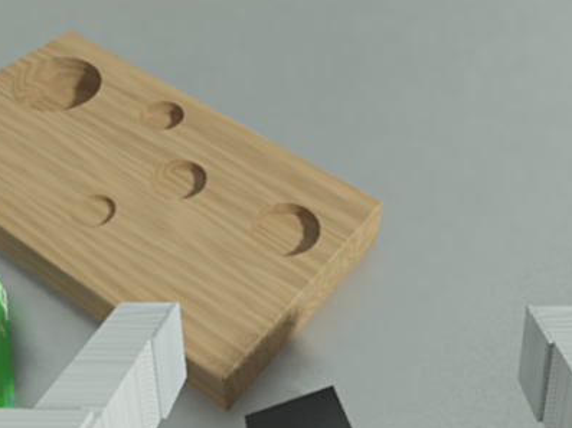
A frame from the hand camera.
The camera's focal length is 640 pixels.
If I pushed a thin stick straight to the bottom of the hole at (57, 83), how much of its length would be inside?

1.5 centimeters

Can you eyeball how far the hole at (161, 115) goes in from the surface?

0.6 centimeters

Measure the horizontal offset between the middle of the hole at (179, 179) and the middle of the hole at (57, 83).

6.9 centimeters

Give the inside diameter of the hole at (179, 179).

1.9 centimeters

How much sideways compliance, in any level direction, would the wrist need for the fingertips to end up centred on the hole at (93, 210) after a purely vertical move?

10.3 centimeters

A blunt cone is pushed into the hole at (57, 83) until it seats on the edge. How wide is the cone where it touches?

3.2 centimeters

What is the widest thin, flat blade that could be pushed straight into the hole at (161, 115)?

1.6 centimeters

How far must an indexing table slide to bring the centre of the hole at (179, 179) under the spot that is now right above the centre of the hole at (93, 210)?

2.9 centimeters

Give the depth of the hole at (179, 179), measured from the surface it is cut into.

0.5 centimeters

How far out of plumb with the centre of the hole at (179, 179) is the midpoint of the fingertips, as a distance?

9.8 centimeters

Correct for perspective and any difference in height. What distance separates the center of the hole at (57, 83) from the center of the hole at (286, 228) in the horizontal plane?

11.0 centimeters

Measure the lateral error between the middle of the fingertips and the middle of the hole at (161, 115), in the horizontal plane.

13.0 centimeters

